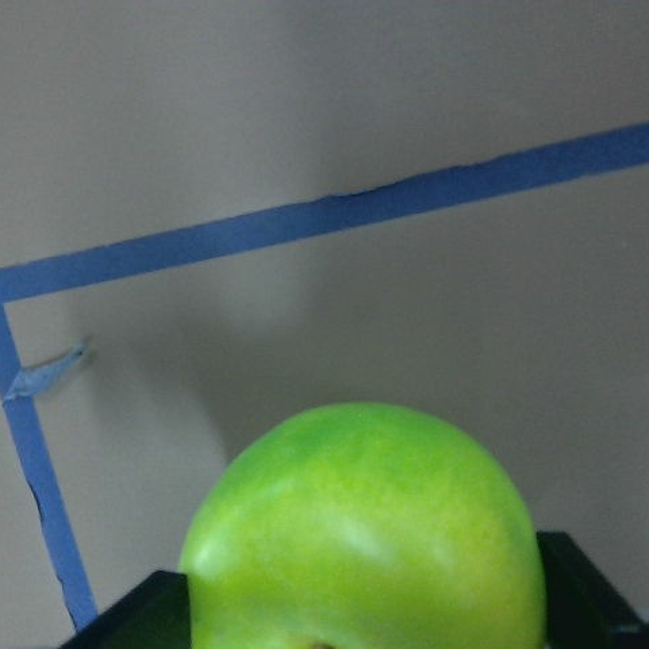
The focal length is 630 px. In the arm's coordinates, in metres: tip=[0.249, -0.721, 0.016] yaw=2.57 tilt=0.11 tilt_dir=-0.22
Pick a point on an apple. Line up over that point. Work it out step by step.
Apple: at (364, 527)
Where the gripper would land: (348, 551)
Offset right in the image ≈ 0.004 m
Offset up in the image ≈ 0.019 m
Image right, in the arm's axes = (cos(yaw), sin(yaw)) = (cos(2.57), sin(2.57)) = (-0.841, 0.541)
Image up, in the arm's axes = (-sin(yaw), cos(yaw)) = (-0.541, -0.841)
Move = offset right × image right + offset up × image up = 0.004 × (-0.841, 0.541) + 0.019 × (-0.541, -0.841) = (-0.014, -0.014) m
Target = tip + move = (0.249, -0.721) + (-0.014, -0.014) = (0.235, -0.735) m
Distance to move = √((-0.014)² + (-0.014)²) = 0.01980 m
Lined up already (within 0.02 m)? 0.01980 < 0.02, so yes
